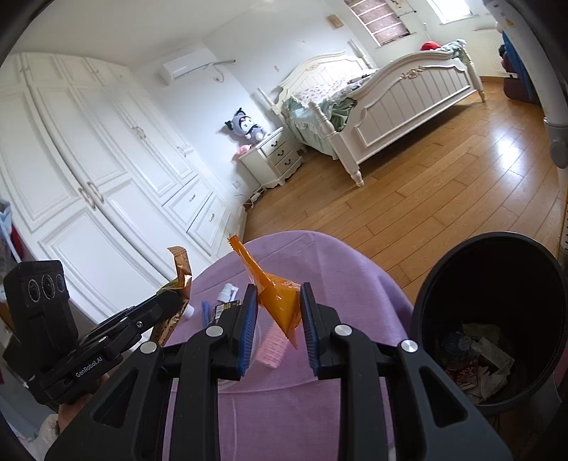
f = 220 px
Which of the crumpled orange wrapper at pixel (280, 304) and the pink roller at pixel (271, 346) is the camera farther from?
the pink roller
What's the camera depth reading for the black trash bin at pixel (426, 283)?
roughly 0.27 meters
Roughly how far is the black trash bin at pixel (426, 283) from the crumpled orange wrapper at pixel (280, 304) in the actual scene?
roughly 0.27 meters
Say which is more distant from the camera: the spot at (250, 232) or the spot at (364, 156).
the spot at (250, 232)
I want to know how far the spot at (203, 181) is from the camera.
roughly 1.98 meters
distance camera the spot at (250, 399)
roughly 0.20 meters
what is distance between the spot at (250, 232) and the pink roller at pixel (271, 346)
roughly 1.96 meters
